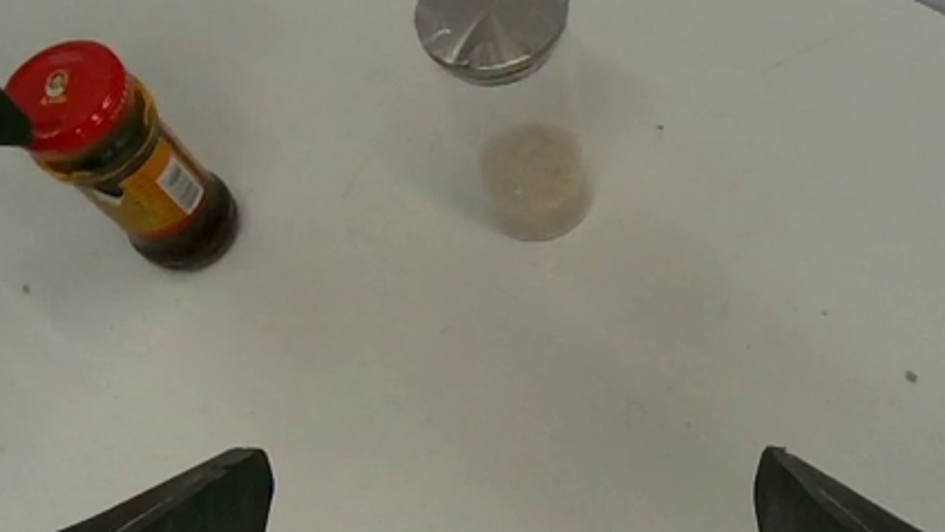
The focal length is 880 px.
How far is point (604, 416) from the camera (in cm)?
46.8
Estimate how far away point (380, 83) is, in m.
0.573
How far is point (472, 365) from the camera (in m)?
0.490
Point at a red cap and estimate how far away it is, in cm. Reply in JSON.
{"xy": [72, 86], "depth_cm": 42.4}
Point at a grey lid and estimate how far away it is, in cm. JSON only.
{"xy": [490, 19], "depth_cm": 38.1}
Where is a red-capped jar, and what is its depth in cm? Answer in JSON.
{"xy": [103, 141], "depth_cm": 42.4}
